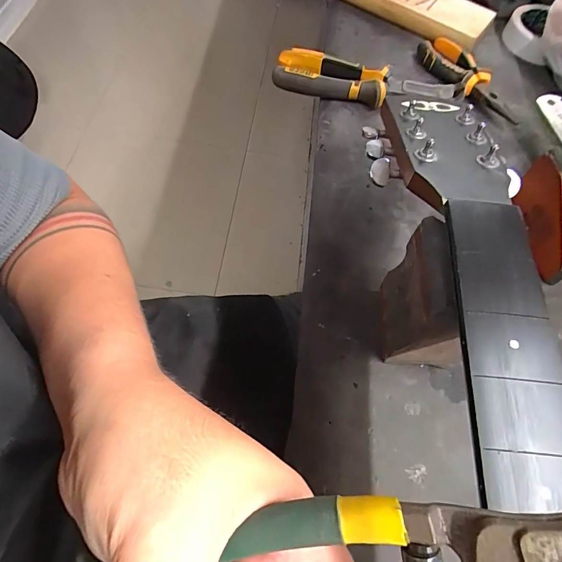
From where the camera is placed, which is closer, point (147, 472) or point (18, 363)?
point (147, 472)

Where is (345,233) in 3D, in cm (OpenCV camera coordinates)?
(6.0, -4.4, 33.8)

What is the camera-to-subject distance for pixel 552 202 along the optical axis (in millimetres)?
309

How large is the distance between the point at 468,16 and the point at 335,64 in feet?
0.749

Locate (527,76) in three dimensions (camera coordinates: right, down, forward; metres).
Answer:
(0.298, -0.248, 0.446)

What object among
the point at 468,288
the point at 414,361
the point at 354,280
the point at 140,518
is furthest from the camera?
the point at 354,280

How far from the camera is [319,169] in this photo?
0.370 meters

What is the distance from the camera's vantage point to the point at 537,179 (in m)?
0.315

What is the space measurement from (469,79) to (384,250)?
0.239 m

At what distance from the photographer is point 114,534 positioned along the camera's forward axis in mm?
118

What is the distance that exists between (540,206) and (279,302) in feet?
0.992

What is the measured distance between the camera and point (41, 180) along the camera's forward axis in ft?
0.961

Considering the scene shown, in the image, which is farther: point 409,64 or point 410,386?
point 409,64

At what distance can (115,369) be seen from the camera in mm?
171

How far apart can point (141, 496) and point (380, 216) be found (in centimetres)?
29.7

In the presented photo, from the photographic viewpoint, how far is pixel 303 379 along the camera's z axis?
28.7cm

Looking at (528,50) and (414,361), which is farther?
(528,50)

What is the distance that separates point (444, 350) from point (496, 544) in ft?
0.498

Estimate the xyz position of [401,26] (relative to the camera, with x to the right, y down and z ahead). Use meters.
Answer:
(0.165, -0.349, 0.505)

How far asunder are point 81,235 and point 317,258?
19.2cm

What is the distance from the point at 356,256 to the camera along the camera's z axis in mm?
329

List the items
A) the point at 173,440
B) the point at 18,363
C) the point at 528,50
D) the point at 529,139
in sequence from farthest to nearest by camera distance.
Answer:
the point at 528,50 → the point at 529,139 → the point at 18,363 → the point at 173,440

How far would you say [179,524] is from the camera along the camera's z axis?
11.9 cm
